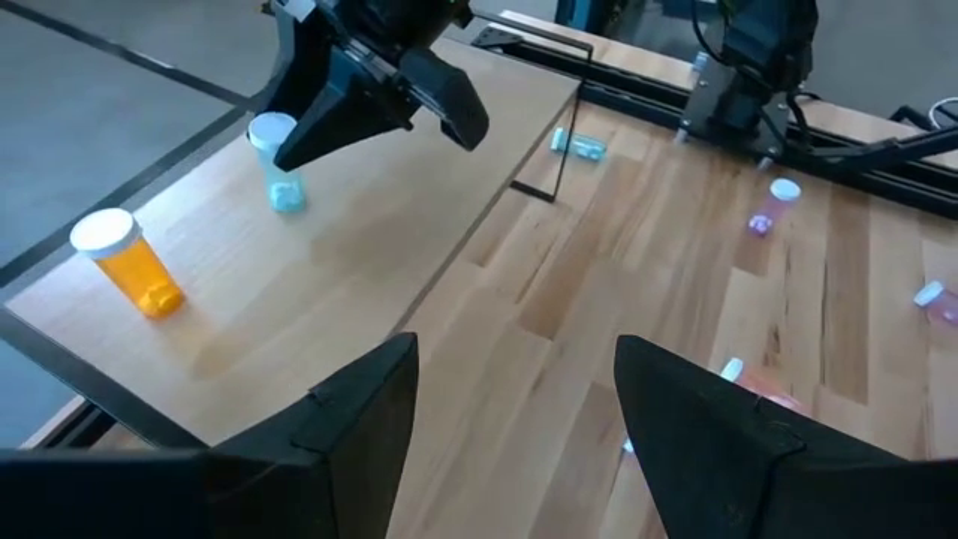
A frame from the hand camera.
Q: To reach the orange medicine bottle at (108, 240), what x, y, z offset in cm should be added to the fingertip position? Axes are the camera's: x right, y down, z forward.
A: -18.7, -3.5, 11.8
